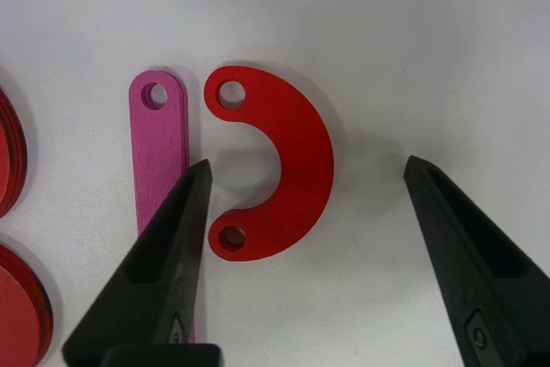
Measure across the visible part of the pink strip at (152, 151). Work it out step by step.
Real span ≈ 1.9 cm
Endpoints: (132, 153), (188, 150)
Span in the image = √((188 − 132)² + (153 − 150)²) = 56 px
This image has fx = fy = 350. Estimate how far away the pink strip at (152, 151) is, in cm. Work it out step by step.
Depth = focal length × real span ÷ span in the image = 350 × 1.9 ÷ 56 = 11.9 cm
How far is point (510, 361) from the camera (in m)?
0.065
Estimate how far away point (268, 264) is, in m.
0.131
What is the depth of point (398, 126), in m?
0.116
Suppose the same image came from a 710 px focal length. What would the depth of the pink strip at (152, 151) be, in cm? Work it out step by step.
Depth = focal length × real span ÷ span in the image = 710 × 1.9 ÷ 56 = 24.1 cm
